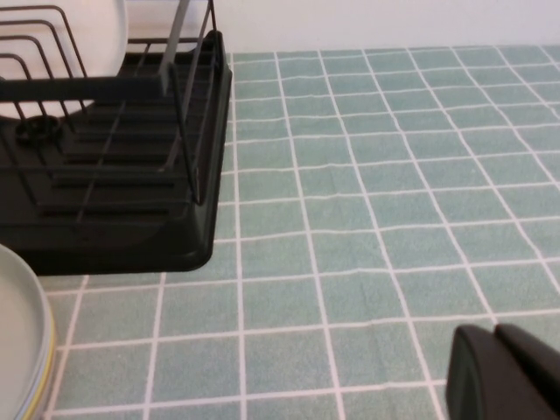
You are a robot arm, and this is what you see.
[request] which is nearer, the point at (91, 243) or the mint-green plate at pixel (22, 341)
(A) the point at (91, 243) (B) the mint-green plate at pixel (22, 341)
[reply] B
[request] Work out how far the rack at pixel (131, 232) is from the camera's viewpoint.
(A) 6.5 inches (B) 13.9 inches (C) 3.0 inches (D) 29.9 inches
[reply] B
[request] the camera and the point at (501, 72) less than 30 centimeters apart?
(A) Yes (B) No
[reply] B
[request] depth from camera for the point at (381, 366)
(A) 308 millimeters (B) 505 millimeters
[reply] A
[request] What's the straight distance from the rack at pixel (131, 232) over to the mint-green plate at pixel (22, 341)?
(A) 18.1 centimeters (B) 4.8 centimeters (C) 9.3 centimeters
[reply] C
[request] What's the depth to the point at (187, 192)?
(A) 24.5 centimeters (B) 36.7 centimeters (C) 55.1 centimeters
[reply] B
